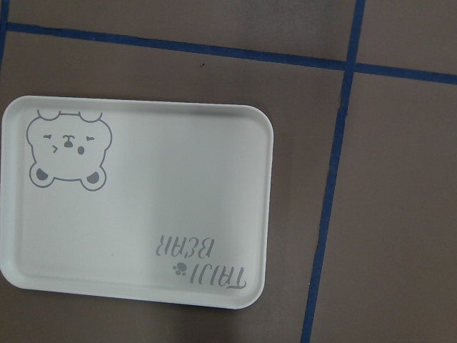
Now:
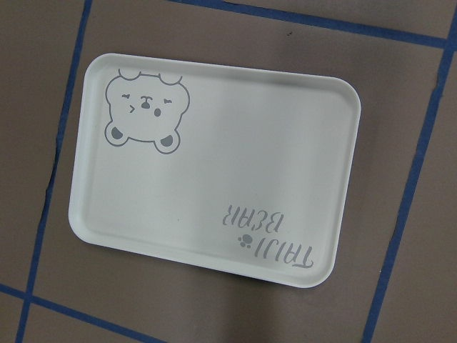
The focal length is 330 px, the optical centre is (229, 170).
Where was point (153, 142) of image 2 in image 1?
[79, 180]
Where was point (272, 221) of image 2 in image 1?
[204, 247]
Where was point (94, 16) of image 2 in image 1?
[8, 58]
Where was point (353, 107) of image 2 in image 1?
[267, 132]
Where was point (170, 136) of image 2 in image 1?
[96, 173]
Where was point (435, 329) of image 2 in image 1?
[364, 332]
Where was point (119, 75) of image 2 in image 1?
[39, 116]
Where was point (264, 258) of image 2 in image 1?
[200, 283]
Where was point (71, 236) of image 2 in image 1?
[4, 283]
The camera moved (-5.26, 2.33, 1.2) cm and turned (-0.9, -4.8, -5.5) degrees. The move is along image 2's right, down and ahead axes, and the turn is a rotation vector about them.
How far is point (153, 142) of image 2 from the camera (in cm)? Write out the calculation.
In image 1: (79, 180)
Lens distortion: small
Corrected for the turn = (79, 180) rotated by (0.9, 4.8, 5.5) degrees = (111, 162)
Shift in x = 111 - 153 = -42 px
Pixels from centre = 111 - 229 = -118 px
Depth = (focal length * move right - pixels from centre * move ahead) / shift = (330 * (-5.26) - (-118) * 1.2) / (-42) = (-1735.8 - (-141.6)) / (-42) = -1594.2 / (-42) = 38.0 cm
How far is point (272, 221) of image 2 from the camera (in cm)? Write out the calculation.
In image 1: (204, 247)
Lens distortion: small
Corrected for the turn = (204, 247) rotated by (0.9, 4.8, 5.5) degrees = (225, 240)
Shift in x = 225 - 272 = -47 px
Pixels from centre = 225 - 229 = -4 px
Depth = (focal length * move right - pixels from centre * move ahead) / shift = (330 * (-5.26) - (-4) * 1.2) / (-47) = (-1735.8 - (-4.8)) / (-47) = -1731 / (-47) = 36.8 cm
